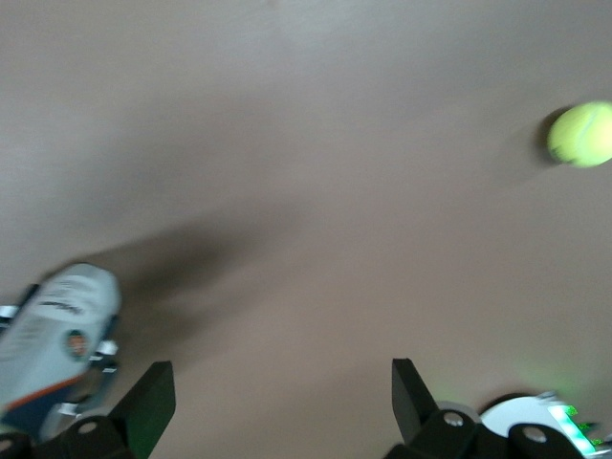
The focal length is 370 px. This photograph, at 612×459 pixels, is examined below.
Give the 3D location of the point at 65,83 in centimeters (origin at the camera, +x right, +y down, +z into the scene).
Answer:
(-22.3, -13.5, 33.6)

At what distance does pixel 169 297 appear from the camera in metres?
0.44

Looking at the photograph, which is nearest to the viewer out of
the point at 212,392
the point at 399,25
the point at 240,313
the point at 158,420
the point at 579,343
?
the point at 158,420

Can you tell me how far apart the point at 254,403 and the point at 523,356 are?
426 millimetres

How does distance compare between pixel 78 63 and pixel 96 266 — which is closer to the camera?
pixel 78 63

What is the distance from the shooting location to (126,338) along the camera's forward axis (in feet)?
1.50

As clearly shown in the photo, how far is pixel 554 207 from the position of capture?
47.4cm

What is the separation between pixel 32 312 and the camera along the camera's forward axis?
1.068 feet

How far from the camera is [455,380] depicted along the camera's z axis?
22.95 inches

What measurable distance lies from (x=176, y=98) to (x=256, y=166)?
101 millimetres

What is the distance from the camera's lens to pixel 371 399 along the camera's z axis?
0.57 m

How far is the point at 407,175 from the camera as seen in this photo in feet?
1.39

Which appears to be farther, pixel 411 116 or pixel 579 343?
pixel 579 343

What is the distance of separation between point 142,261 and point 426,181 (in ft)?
1.12

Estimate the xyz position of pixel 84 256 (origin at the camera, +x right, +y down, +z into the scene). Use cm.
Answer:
(-24.8, 2.8, 40.7)

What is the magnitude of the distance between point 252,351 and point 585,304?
50.1 centimetres

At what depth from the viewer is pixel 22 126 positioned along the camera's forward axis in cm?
34.5

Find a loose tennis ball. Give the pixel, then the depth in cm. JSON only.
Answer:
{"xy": [582, 134], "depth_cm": 38.3}
